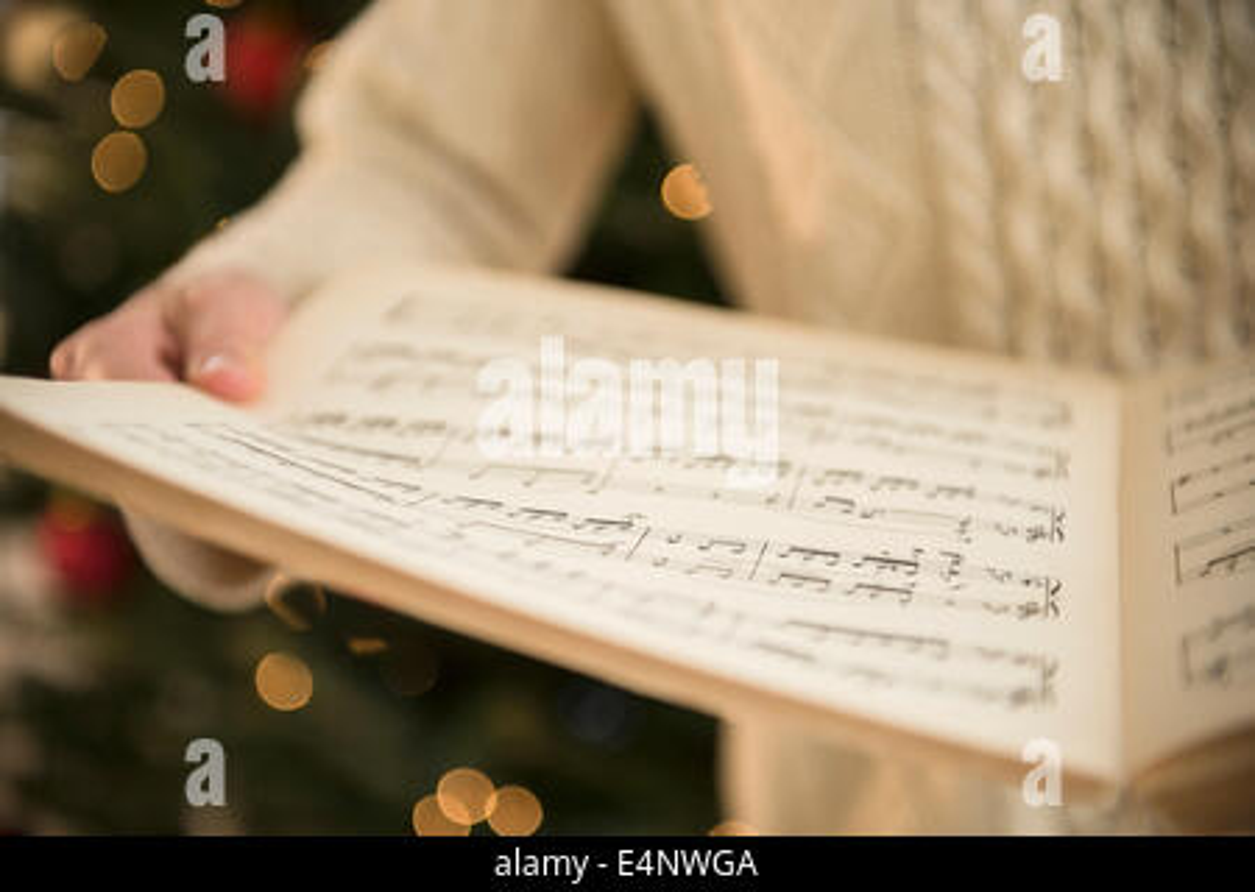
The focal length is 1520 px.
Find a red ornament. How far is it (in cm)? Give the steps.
Pixel: (85, 550)
Edges: (54, 497), (115, 597)
Size in the image = √((115 - 54)² + (597 - 497)²) = 117 px
Real size ≈ 6.5 cm
Distance from the camera = focal length · real size / size in the image = 1520 · 6.5 / 117 = 84.4 cm
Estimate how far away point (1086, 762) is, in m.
0.293
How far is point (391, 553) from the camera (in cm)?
31.1
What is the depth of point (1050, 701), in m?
0.305
